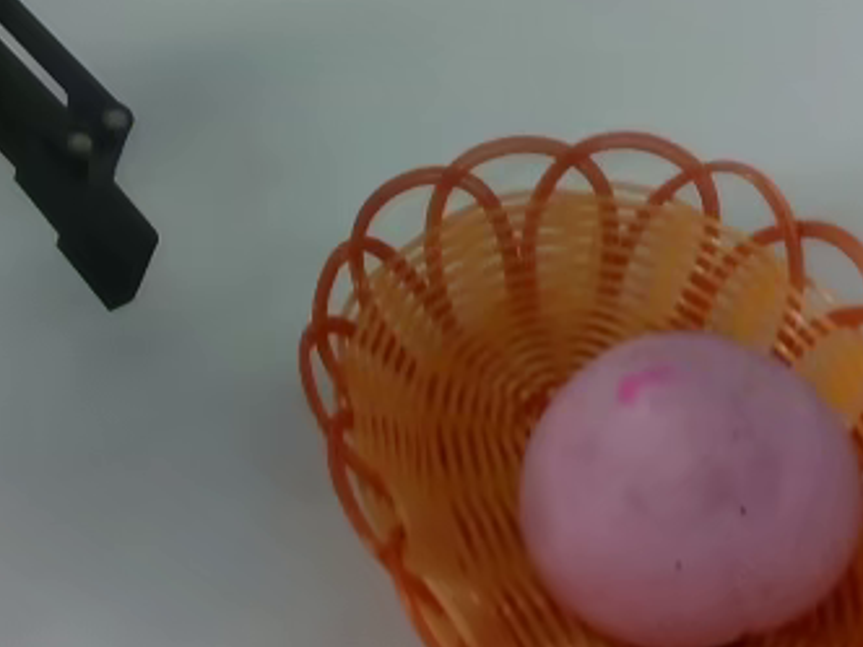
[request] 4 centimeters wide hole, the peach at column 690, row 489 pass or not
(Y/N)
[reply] N
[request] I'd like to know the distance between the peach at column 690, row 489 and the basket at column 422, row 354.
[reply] roughly 9.5 centimeters
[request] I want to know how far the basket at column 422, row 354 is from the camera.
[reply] It's 37.8 centimeters away.
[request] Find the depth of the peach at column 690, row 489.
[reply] Estimated at 29.8 centimeters.
